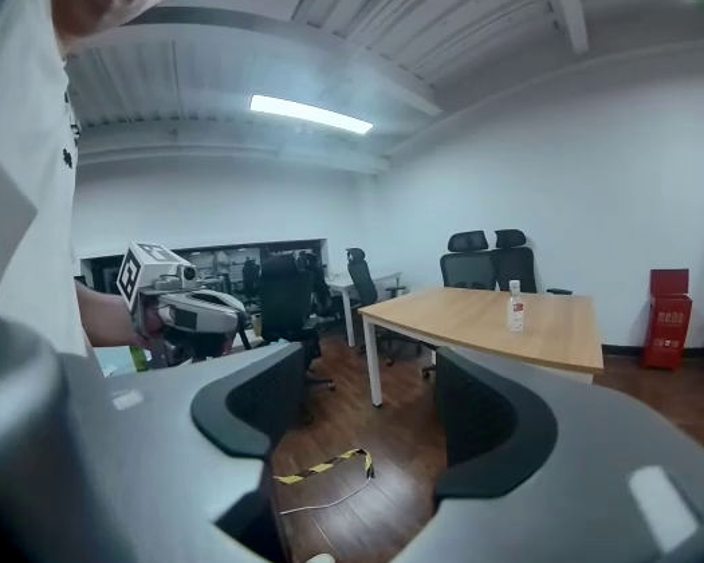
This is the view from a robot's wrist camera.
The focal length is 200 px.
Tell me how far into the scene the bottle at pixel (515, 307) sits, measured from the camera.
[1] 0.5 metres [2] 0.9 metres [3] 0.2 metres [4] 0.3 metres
1
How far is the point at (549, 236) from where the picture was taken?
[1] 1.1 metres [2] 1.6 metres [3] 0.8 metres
1
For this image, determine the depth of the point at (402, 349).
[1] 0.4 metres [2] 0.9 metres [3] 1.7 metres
3
